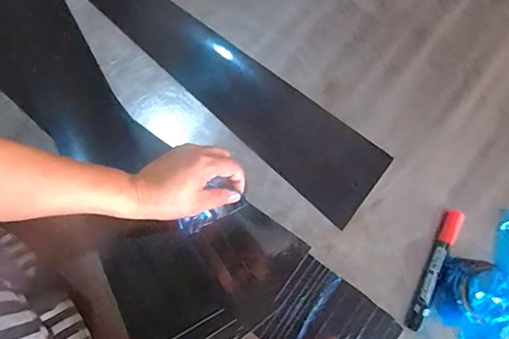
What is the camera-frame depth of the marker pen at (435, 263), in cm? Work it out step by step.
Edges: (456, 210), (409, 328)
True size parallel to the image plane ≈ 14.0 cm
Apparent size = √((456 - 409)² + (328 - 210)²) = 127 px
Focal length ≈ 460 px
Distance from the camera = focal length × true size / apparent size = 460 × 14.0 / 127 = 50.7 cm
